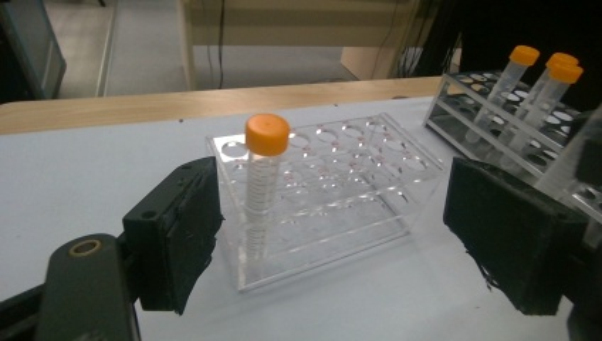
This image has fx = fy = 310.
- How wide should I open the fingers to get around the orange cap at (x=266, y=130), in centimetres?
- I'd say 1.9 cm.
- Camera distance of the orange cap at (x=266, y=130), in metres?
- Around 0.140 m.
